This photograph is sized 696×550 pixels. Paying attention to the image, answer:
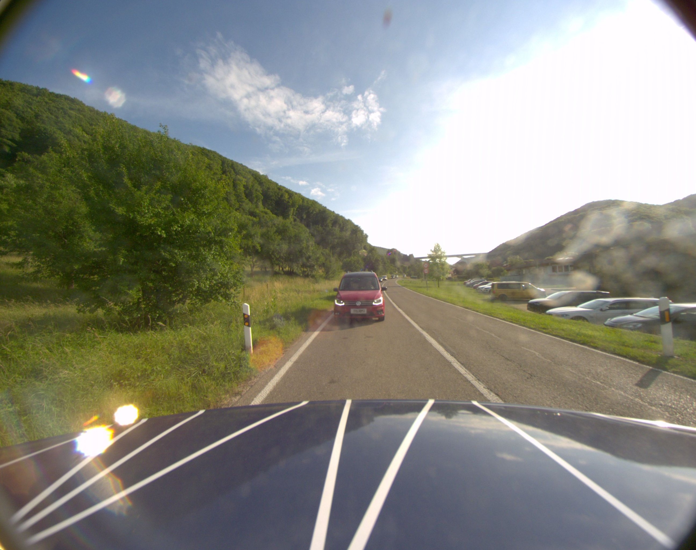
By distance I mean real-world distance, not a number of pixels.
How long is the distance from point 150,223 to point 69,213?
472 inches

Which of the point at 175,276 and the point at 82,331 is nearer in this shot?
the point at 82,331

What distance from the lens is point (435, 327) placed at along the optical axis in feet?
25.8

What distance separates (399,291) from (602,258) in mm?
26865

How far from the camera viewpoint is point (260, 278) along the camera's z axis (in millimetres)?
28925

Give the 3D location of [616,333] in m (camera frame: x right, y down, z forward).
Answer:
(8.93, 1.85, 8.15)

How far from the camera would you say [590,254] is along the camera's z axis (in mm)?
32801

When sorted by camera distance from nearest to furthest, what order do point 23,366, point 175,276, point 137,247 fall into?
point 23,366
point 137,247
point 175,276

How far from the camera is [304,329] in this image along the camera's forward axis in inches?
296

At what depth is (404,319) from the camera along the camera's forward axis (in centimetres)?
944

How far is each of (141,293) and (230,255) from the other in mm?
2686

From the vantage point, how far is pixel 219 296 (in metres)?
8.62

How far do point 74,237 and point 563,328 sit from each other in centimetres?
2443

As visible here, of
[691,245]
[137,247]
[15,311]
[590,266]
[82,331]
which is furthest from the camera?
[590,266]

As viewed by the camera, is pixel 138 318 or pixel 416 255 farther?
pixel 416 255

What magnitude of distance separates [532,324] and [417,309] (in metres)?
4.93

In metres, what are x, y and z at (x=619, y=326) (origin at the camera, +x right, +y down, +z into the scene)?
(8.97, 1.63, 8.11)

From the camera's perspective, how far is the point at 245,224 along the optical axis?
28985 mm

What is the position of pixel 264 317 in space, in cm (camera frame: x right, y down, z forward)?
(-330, 154, 953)

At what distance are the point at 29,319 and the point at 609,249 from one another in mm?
46952

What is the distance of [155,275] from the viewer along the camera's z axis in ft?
27.3

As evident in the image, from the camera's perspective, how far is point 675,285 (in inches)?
770

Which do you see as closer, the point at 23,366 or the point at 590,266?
the point at 23,366
